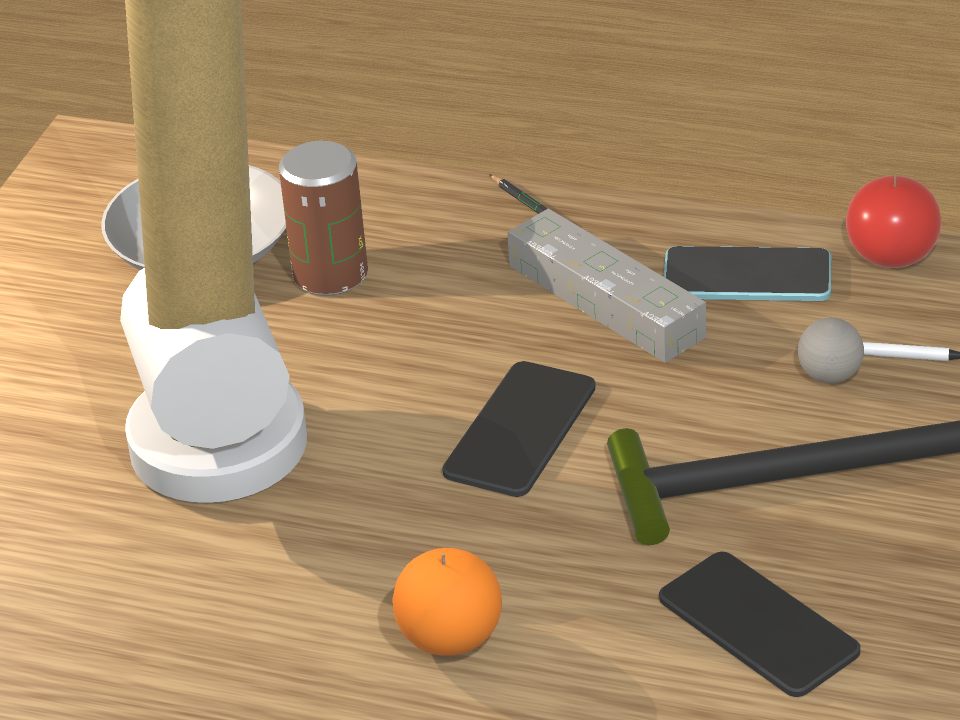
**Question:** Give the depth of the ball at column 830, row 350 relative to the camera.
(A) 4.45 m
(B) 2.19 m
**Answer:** (B)

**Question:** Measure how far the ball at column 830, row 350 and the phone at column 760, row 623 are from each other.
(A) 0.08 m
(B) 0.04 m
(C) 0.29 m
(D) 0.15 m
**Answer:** (C)

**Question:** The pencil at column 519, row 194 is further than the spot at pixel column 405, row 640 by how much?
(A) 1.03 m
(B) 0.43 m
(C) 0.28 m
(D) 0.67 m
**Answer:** (B)

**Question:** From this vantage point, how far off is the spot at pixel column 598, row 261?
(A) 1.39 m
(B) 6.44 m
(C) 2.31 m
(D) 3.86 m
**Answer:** (C)

